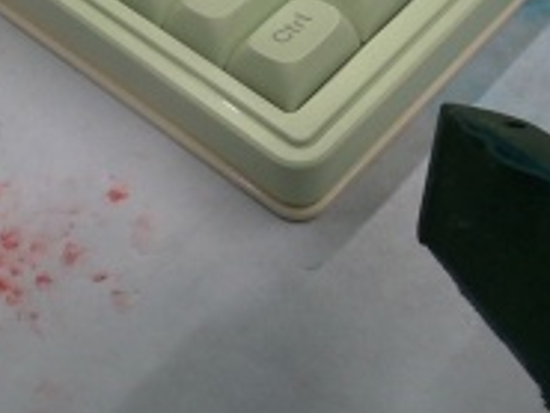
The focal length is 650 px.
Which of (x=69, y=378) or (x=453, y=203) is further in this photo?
(x=69, y=378)

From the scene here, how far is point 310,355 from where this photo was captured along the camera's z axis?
12.9cm

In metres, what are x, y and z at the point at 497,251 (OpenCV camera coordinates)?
(0.030, 0.006, 0.095)

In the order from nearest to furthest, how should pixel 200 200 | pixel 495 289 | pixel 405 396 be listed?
pixel 495 289
pixel 405 396
pixel 200 200

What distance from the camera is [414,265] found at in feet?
0.45

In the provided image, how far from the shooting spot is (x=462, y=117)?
10.0 centimetres

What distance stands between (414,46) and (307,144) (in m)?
0.03

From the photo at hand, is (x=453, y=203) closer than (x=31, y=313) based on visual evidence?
Yes

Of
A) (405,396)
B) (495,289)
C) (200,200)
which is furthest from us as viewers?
(200,200)

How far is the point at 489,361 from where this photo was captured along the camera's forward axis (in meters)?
0.13

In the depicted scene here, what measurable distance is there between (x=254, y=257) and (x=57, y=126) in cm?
6.3

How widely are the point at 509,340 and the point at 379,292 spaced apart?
4.1cm

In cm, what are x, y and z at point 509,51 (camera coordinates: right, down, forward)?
(5.4, -3.6, 16.1)

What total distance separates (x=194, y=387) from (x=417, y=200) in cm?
6.1

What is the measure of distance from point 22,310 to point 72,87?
0.205 feet

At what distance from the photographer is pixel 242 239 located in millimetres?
141

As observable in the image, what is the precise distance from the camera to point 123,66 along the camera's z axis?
5.77 inches

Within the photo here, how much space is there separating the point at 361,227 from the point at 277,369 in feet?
0.12

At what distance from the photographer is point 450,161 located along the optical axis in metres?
0.10

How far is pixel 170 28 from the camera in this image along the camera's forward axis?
13.9 cm

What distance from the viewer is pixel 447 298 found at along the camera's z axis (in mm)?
133

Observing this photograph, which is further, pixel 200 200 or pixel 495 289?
pixel 200 200

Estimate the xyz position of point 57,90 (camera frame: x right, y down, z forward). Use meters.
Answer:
(-0.058, -0.031, 0.165)
